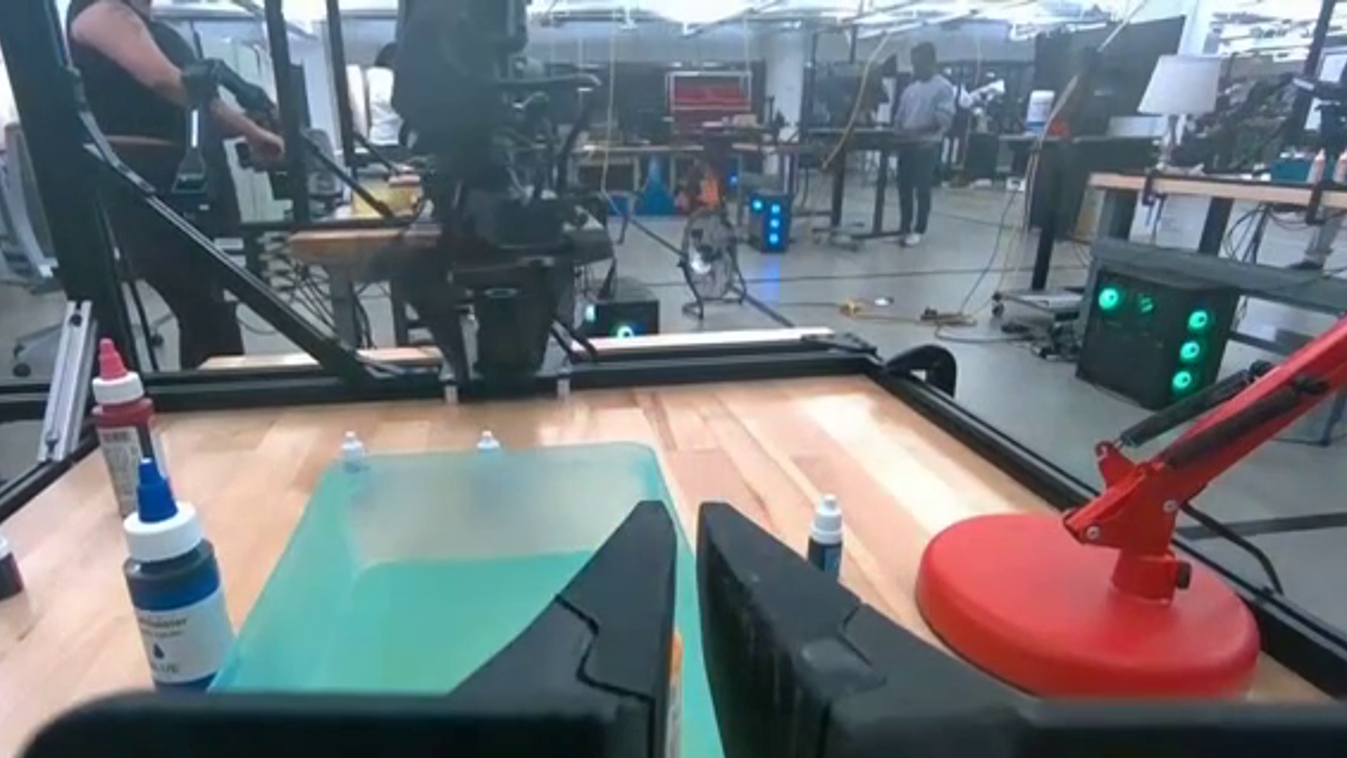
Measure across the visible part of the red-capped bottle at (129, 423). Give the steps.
Actual span ≈ 2.6 cm
Edge pixels: (96, 431), (152, 419)
Apparent span = √((152 − 96)² + (431 − 419)²) = 57 px
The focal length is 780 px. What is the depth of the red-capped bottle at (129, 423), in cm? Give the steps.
Distance from the camera = focal length × actual span / apparent span = 780 × 2.6 / 57 = 35.6 cm
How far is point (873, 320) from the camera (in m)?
3.859
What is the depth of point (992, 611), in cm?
37.3
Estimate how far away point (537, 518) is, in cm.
47.2
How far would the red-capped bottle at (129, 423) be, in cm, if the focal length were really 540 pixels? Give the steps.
Distance from the camera = focal length × actual span / apparent span = 540 × 2.6 / 57 = 24.6 cm
